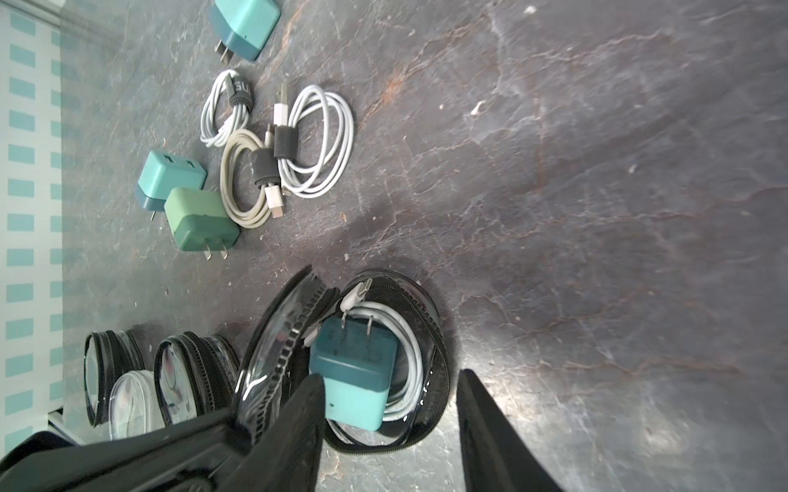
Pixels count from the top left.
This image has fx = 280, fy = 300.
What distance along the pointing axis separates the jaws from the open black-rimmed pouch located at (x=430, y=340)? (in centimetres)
4.8 cm
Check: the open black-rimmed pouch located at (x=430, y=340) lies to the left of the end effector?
nope
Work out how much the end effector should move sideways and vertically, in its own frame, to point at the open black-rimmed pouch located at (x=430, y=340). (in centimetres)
right: 2.2 cm, then down: 2.5 cm
